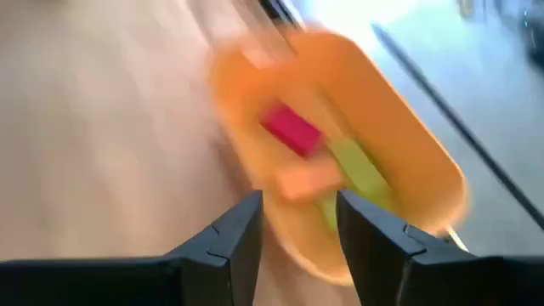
[request] what's the real distance the orange block at x=308, y=178 to the red block at x=282, y=122
(Unit: centimeters)
[reply] 6 centimetres
[request] What's the red block at x=282, y=122's width in centimeters?
[reply] 3 centimetres
[request] Give me the longest visible dimension of the red block at x=282, y=122. (Unit: centimeters)
[reply] 6 centimetres
[request] i need the depth for the orange block at x=308, y=178
(Unit: centimeters)
[reply] 25 centimetres
